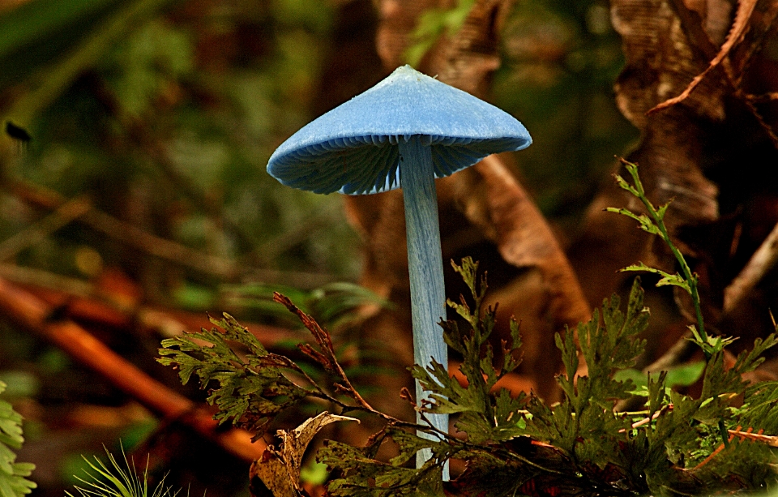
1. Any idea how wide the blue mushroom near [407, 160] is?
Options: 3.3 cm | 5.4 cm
3.3 cm
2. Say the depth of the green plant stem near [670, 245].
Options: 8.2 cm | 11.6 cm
11.6 cm
